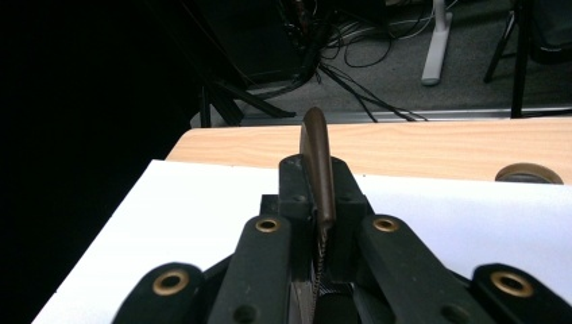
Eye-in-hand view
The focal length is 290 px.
How far away does pixel column 95, row 54 sit from the point where this was shot, in cm? Roughly is fine. Answer in JSON. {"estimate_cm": 113}
Tell which is farther away: pixel column 244, row 58 or pixel column 395, row 178. Answer in JSON. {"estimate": "pixel column 244, row 58"}
How far from the camera would you say pixel column 333, row 65 is, in cm? Roughly is fine. Answer in JSON. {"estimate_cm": 164}
I want the depth gap: how far behind pixel column 439, row 240 is pixel column 393, row 139, in cm? Roughly is fine. Answer in JSON. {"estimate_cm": 12}
What is the distance between pixel column 333, row 65 and pixel column 393, row 139, measured point to point, in cm? Roughly is fine. Answer in JSON. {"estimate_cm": 137}
How far off is pixel column 39, row 220 from whoever took this picture, in cm? Roughly is fine. Answer in JSON. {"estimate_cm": 98}
What's the 3D distance pixel column 244, row 58 to pixel column 395, row 178, in cm? Roughly is fine. Answer in JSON. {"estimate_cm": 146}
